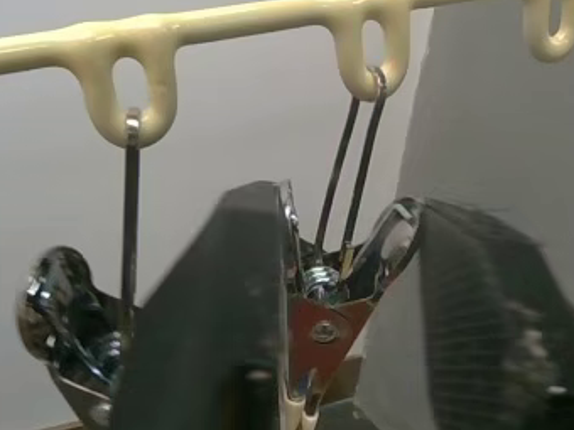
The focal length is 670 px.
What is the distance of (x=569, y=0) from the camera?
0.496ft

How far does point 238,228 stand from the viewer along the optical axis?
8.5 cm

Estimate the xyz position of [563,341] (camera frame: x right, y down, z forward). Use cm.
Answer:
(2.9, 1.3, 7.0)

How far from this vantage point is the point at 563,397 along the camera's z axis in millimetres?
65

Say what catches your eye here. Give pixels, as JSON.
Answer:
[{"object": "metal clip", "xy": [331, 294]}]

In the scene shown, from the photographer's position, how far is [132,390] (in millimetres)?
66

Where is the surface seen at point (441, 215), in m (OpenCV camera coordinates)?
(0.022, 0.000, 0.093)

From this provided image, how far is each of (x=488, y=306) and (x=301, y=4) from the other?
0.081 meters

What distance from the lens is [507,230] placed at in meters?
0.088

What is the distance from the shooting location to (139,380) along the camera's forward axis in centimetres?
6.6

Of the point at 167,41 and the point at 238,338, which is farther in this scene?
the point at 167,41

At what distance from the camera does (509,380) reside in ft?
0.225

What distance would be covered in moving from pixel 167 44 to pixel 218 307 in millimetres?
62

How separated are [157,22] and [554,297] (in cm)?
7.9

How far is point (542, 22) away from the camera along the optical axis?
0.151m
